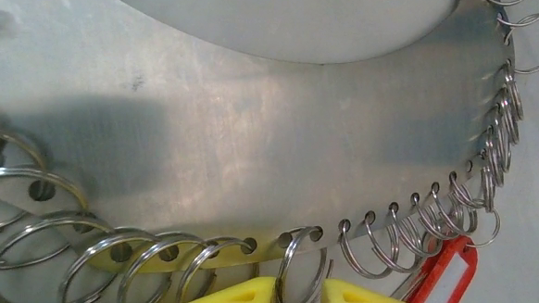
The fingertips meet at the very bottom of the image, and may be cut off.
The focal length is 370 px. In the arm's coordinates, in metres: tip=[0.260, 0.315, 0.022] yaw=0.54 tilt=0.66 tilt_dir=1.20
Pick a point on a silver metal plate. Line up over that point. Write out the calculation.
Silver metal plate: pixel (183, 132)
Spot straight below the gripper: (286, 284)
Error right in the picture: about -0.027 m
Error up in the picture: about 0.042 m
Picture right, in the arm's axes = (cos(yaw), sin(yaw)) = (cos(0.54), sin(0.54)) = (0.858, 0.514)
Picture up, in the arm's axes = (-sin(yaw), cos(yaw)) = (-0.514, 0.858)
Move = error right * picture right + error up * picture up = -0.027 * (0.858, 0.514) + 0.042 * (-0.514, 0.858) = (-0.045, 0.022) m
Target = tip + move = (0.260, 0.315) + (-0.045, 0.022) = (0.215, 0.337) m
Distance to move = sqrt((-0.045)^2 + 0.022^2) = 0.050 m
Lined up before moving (within 0.02 m)? 0.050 >= 0.02, so no
